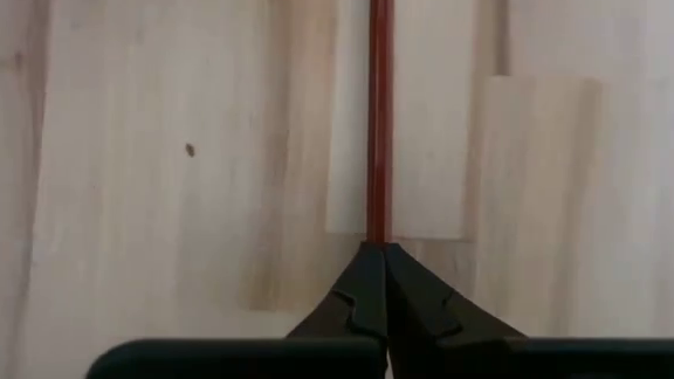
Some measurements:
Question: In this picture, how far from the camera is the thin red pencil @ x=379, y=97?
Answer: approx. 10.4 centimeters

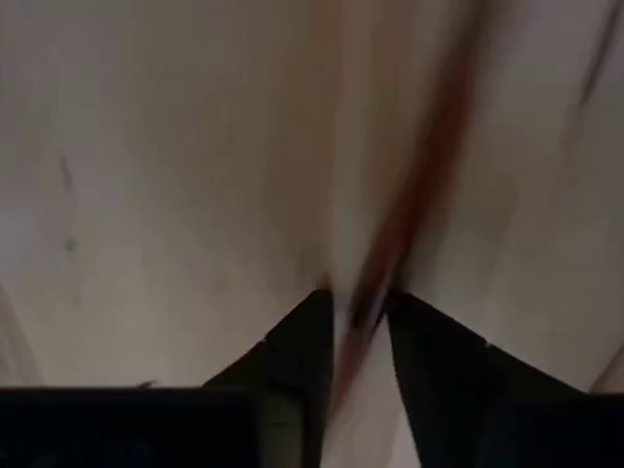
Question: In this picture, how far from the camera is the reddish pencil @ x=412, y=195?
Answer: approx. 8.6 centimeters

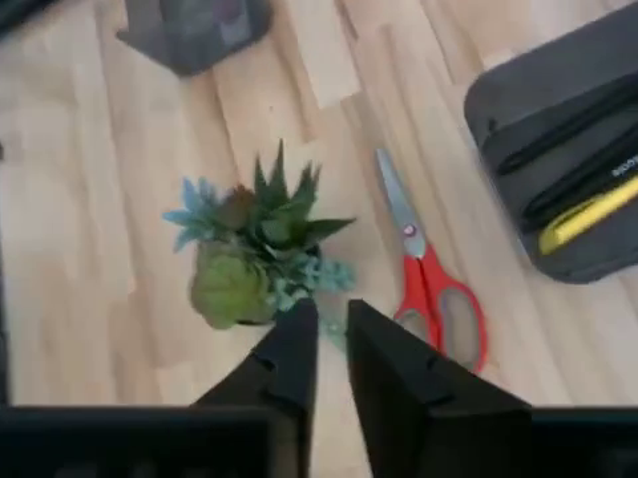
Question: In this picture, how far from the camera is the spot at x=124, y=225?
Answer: approx. 44.7 centimeters

